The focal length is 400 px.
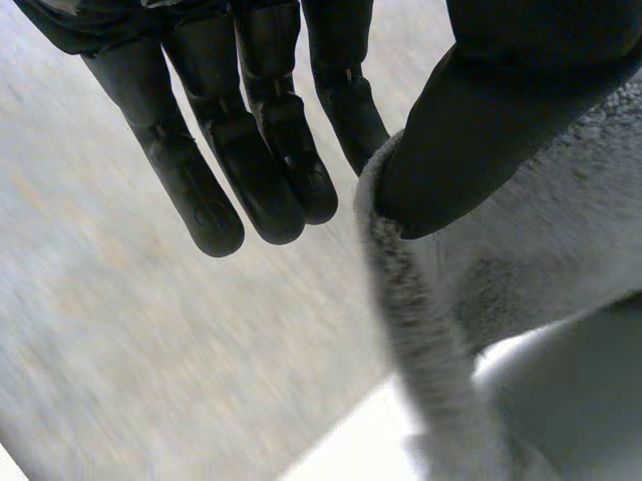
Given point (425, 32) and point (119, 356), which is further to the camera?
point (425, 32)

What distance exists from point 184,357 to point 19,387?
0.752 ft

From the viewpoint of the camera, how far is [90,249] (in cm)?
60.6

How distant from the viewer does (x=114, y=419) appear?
1.877ft

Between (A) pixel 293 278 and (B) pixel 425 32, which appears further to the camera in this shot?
(B) pixel 425 32

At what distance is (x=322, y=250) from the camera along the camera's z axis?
66.2 cm

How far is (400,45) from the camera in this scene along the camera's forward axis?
0.751m

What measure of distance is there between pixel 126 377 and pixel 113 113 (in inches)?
16.66

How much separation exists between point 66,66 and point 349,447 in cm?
76.6

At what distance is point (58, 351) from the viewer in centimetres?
57.6

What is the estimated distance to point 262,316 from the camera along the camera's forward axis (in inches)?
24.75

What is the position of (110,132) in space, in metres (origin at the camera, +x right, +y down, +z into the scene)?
(-0.346, -0.182, 0.640)

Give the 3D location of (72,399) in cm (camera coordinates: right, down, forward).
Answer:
(-36.3, 22.7, 56.8)

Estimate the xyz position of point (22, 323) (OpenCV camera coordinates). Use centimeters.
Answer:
(-44.1, 11.7, 57.5)

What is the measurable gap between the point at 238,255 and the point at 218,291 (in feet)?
0.215

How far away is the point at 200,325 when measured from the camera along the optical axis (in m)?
0.612

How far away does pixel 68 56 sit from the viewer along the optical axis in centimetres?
65.0

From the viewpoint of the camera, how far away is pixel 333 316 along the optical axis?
0.646 m

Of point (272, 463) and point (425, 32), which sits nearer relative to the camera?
point (272, 463)

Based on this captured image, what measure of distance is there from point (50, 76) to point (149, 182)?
242 mm

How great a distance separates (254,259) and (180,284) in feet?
0.400
